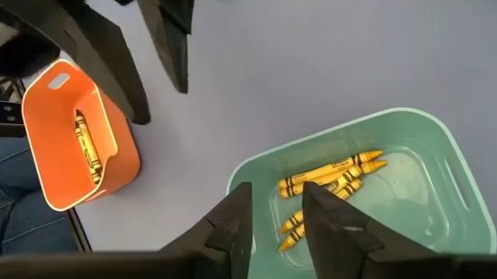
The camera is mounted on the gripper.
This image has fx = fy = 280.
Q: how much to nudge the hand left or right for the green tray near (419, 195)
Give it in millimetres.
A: It comes to 115 mm to the right.
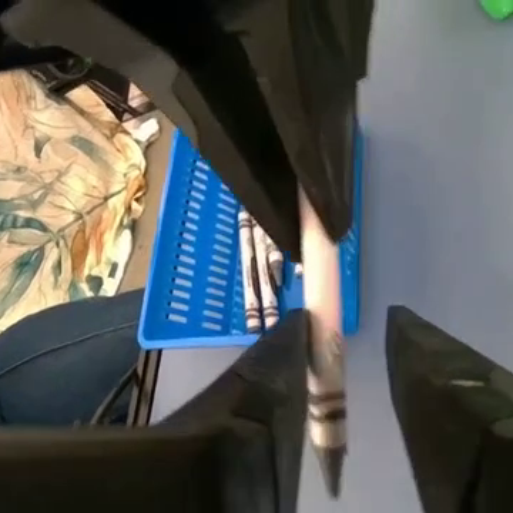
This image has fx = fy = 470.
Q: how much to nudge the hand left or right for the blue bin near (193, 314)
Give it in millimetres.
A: It comes to 73 mm to the left.
